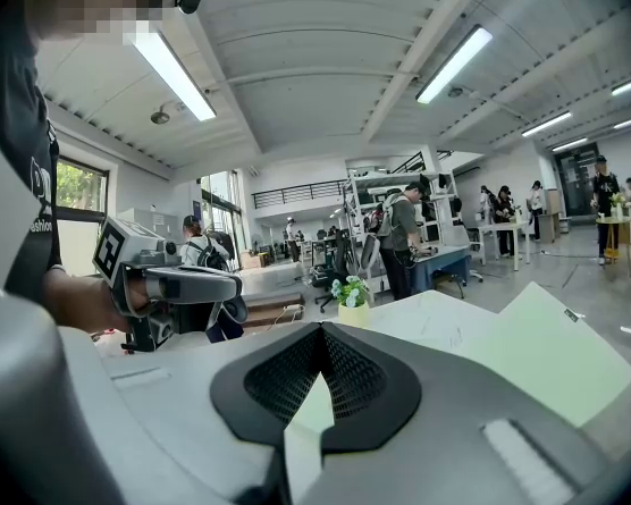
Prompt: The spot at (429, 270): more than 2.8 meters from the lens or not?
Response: no

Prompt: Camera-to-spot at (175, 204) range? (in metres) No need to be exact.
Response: about 2.9 meters

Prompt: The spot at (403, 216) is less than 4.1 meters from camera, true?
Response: yes

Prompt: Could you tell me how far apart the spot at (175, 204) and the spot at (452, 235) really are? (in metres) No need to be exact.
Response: about 5.3 meters

